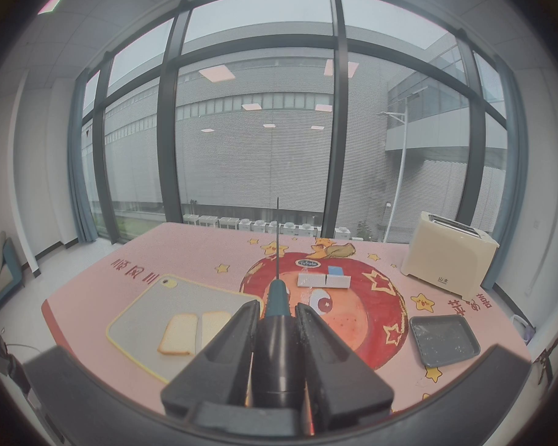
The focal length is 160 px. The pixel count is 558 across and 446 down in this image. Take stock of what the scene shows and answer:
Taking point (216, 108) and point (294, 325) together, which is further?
point (216, 108)

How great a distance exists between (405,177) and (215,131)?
5.155 feet

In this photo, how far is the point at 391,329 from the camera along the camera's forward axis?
0.212 metres

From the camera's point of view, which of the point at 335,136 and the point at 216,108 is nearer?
the point at 335,136

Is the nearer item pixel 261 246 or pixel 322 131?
pixel 261 246

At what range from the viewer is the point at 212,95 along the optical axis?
1039 millimetres

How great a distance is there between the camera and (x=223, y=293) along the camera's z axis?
0.294m

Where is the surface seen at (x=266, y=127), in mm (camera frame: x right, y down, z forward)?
(-97, -729, 1107)

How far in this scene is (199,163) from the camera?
1.278m

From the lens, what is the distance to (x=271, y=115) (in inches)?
41.93

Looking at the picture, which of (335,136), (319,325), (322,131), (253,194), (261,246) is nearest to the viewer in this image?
(319,325)

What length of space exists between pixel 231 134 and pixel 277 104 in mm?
427

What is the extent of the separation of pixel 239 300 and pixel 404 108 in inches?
59.13

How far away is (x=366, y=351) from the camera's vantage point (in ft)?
0.604

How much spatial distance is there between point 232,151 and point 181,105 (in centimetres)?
70.5

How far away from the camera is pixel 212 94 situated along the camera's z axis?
1037 mm

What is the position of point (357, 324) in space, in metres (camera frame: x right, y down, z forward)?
(0.138, 0.179, 0.233)

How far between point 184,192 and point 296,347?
65.76 inches

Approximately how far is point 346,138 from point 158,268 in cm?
116.5

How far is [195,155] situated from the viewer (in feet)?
4.112

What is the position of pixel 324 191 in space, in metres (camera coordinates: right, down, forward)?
(0.357, -0.247, 1.209)

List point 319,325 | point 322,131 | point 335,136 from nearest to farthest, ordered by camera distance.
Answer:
point 319,325
point 335,136
point 322,131

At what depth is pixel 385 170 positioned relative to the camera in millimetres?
1028
